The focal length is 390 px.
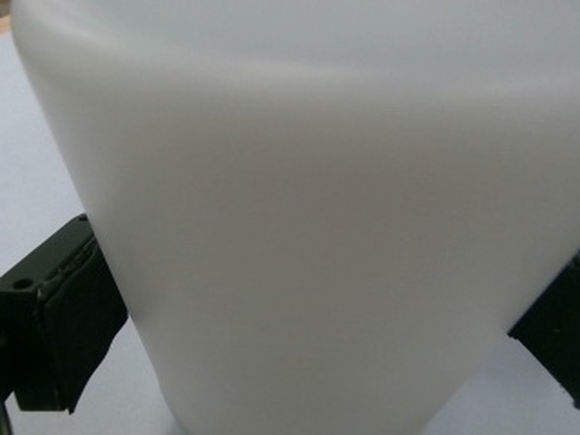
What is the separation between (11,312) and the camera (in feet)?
0.203

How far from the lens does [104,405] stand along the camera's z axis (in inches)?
4.91

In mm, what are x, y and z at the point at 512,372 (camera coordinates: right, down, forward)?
(79, 55, 144)

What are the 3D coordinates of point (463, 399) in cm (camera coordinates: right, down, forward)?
(5.8, 6.2, 13.7)

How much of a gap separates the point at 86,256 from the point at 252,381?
1.56 inches

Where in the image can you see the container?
[332, 209]

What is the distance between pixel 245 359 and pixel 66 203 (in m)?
0.160

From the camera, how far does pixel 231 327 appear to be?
6.5cm

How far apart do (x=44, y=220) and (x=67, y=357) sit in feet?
0.445

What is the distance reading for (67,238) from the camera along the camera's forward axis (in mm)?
77

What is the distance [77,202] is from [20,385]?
13.9cm

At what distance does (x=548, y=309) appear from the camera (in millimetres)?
78

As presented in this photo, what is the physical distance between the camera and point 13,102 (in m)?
0.247

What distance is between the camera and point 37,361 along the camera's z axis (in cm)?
6.5

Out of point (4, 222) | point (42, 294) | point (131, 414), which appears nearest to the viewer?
point (42, 294)

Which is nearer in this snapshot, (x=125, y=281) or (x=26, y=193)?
(x=125, y=281)

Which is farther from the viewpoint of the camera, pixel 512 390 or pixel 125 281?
pixel 512 390

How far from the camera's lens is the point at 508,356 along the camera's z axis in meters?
0.146
